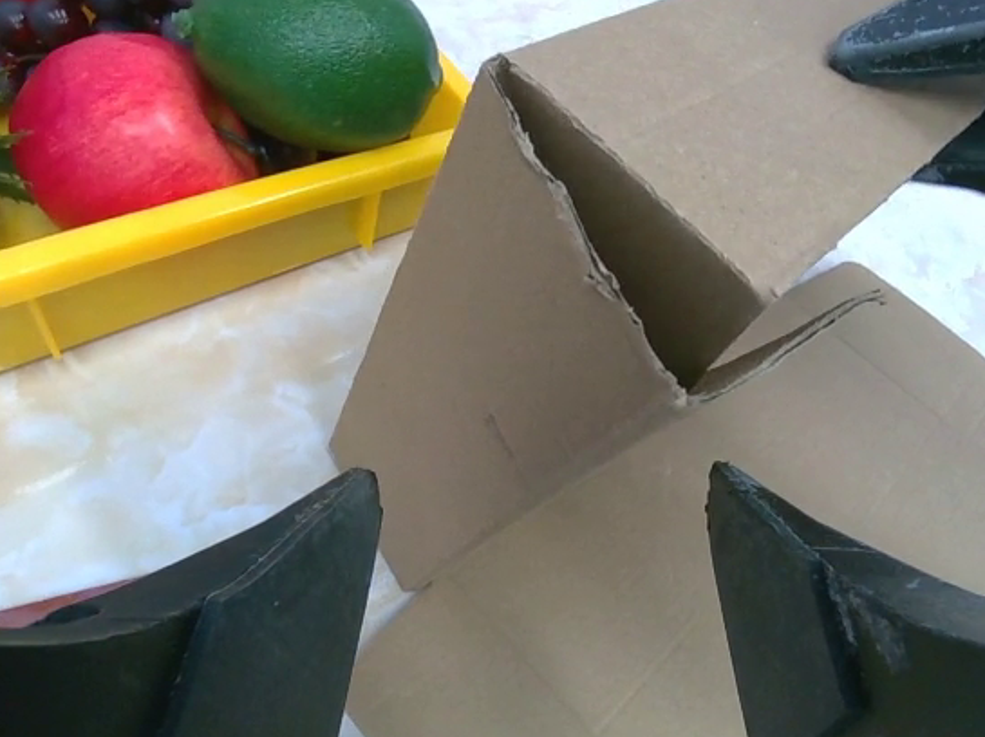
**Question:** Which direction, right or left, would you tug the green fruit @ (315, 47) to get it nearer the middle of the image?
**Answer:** Right.

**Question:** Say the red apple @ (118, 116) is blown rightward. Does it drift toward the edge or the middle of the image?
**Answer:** The middle.

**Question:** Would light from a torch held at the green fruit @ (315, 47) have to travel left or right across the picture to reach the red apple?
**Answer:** Left.

